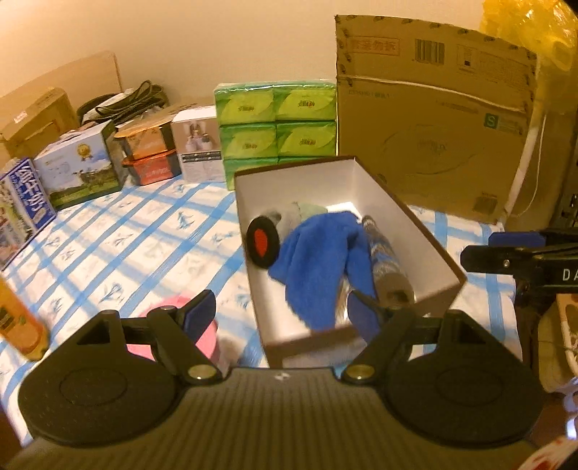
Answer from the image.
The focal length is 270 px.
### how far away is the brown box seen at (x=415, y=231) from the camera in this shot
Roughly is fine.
0.36 m

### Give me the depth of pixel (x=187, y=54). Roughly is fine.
1.11 m

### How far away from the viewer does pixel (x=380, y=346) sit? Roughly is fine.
0.07 m

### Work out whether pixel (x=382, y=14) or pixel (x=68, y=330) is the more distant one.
Pixel (x=382, y=14)

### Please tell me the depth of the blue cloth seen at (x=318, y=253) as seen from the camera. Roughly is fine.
0.39 m

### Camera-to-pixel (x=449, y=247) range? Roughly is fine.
0.45 m

